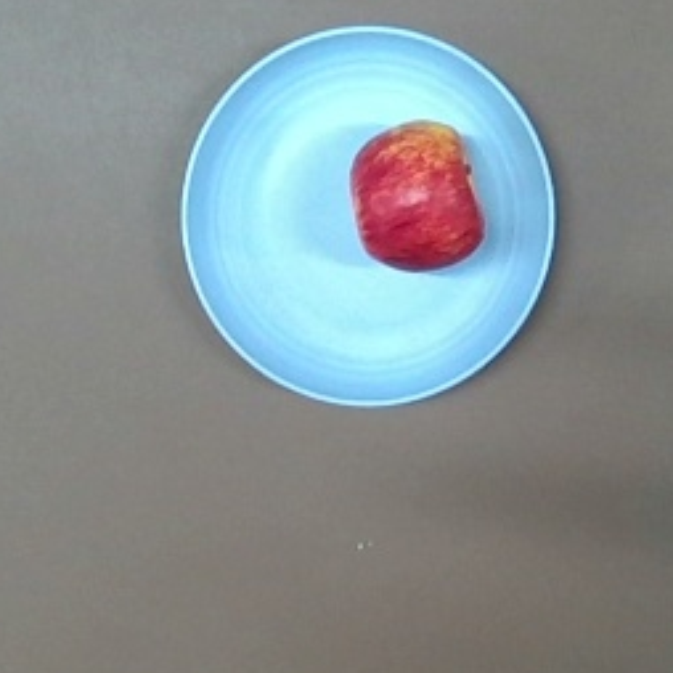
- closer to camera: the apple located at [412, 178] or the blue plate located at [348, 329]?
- the apple
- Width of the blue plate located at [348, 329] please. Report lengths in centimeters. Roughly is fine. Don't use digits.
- twenty centimetres
